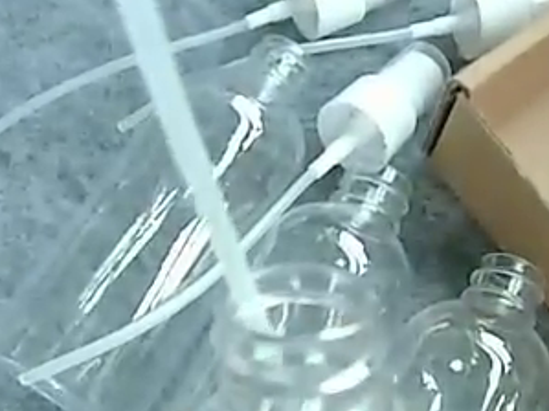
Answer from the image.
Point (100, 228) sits 0.234 m from the camera.
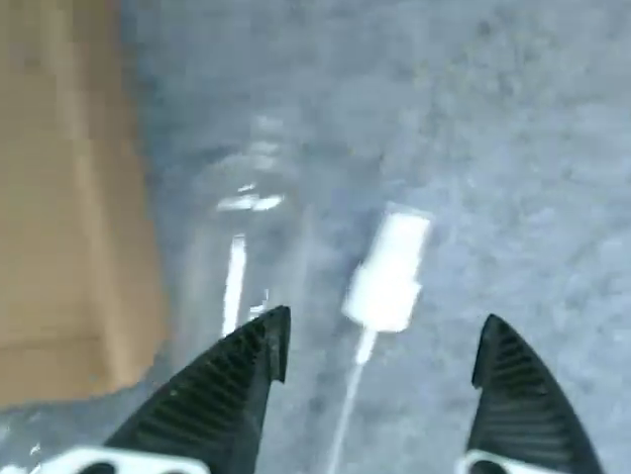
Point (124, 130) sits 0.152 m from the camera.
